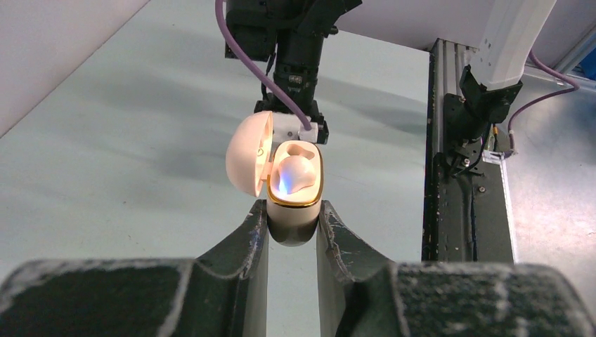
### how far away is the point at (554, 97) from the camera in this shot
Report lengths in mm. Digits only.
692

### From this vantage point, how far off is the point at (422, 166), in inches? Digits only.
21.6

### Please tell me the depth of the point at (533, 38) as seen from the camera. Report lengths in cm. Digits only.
40.1

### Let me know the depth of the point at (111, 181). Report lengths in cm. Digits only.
47.2

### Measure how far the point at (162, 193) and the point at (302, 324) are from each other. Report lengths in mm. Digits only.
284

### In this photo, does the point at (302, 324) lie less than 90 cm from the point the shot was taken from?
Yes.

